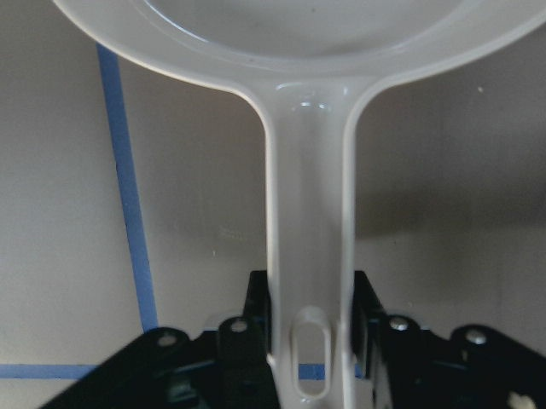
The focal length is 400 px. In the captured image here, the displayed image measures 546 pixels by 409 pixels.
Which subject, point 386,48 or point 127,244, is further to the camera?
point 127,244

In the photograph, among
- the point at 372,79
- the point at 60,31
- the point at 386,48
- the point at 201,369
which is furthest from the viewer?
the point at 60,31

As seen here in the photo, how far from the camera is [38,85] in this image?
202 mm

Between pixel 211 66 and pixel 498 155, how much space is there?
0.459 feet

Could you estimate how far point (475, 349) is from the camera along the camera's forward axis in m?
0.099

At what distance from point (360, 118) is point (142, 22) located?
0.349ft

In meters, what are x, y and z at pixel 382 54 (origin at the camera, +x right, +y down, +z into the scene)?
(0.044, -0.063, 0.171)

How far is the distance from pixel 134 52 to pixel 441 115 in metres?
0.139

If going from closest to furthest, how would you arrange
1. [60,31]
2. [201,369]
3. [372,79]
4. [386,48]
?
[201,369], [372,79], [386,48], [60,31]

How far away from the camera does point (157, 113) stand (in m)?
0.200

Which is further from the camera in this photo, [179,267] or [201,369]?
[179,267]

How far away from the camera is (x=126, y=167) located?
20.7cm

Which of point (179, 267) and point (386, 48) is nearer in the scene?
point (386, 48)

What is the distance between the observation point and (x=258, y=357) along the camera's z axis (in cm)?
9.5

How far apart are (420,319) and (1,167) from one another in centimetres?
22.0

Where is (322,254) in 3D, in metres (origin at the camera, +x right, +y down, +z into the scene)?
(0.015, 0.019, 0.147)

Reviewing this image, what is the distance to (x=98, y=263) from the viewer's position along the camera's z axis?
0.219 metres

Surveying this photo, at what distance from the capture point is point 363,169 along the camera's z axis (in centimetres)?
19.8

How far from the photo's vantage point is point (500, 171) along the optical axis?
7.60 inches

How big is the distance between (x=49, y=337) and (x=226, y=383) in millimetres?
194

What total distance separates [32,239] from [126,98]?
96mm

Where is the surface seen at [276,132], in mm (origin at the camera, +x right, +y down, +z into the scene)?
(-1, -25, 144)

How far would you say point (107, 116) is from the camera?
0.203 m
